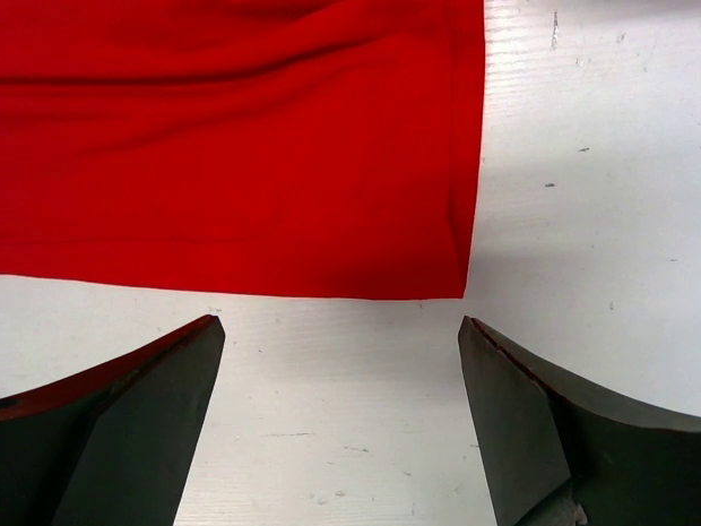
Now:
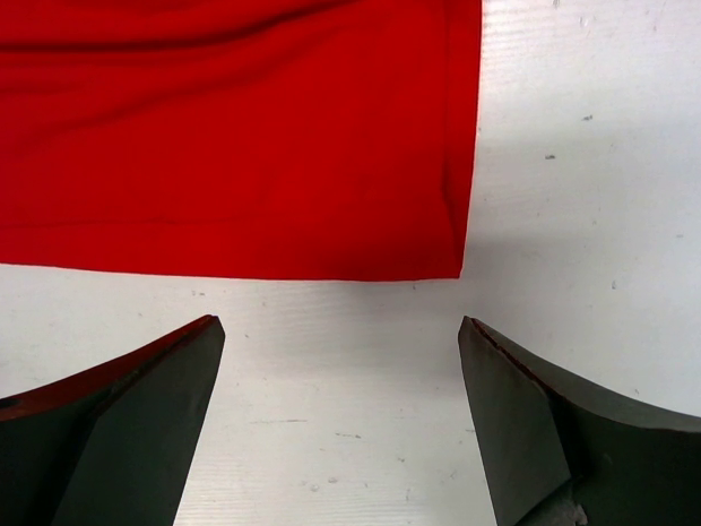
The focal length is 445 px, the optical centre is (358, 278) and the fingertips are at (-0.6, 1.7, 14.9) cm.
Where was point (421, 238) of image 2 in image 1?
[427, 259]
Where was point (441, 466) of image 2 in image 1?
[446, 480]
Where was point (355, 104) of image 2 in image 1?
[366, 135]
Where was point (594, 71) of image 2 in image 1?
[590, 107]
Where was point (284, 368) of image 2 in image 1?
[295, 382]
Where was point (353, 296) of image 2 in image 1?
[362, 314]
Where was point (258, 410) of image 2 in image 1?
[268, 423]
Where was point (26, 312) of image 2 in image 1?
[49, 326]
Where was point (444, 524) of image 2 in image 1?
out of view
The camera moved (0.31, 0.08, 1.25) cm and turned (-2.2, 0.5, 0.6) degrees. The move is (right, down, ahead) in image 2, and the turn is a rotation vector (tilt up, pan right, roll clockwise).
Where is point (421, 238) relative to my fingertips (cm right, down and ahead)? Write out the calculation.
In image 1: (427, 259)
Lens distortion: small
Without the rotation = (427, 259) rotated by (2.2, -0.5, -0.6) degrees = (423, 241)
Disparity in y = 241 - 238 = 3 px, too small to triangulate
Depth by eye ≈ 22.4 cm
Right of the camera = (x - centre x) × depth / focal length = (421 - 358) × 22.4 / 445 = 3.2 cm
Down from the camera = (y - centre y) × depth / focal length = (238 - 278) × 22.4 / 445 = -2.0 cm
From the fingertips = (right, down, depth) - fingertips = (3.2, -2.0, 22.4) - (-0.6, 1.7, 14.9) = (3.8, -3.7, 7.5) cm
Would closing now pinch that exact spot? no
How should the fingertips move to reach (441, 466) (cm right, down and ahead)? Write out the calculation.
In image 1: (446, 480)
Lens distortion: small
Without the rotation = (446, 480) rotated by (2.2, -0.5, -0.6) degrees = (443, 459)
Disparity in y = 459 - 466 = -7 px, too small to triangulate
Depth by eye ≈ 27.7 cm
Right of the camera = (x - centre x) × depth / focal length = (441 - 358) × 27.7 / 445 = 5.2 cm
Down from the camera = (y - centre y) × depth / focal length = (466 - 278) × 27.7 / 445 = 11.7 cm
From the fingertips = (right, down, depth) - fingertips = (5.2, 11.7, 27.7) - (-0.6, 1.7, 14.9) = (5.8, 10.0, 12.8) cm
Would closing now pinch that exact spot? no
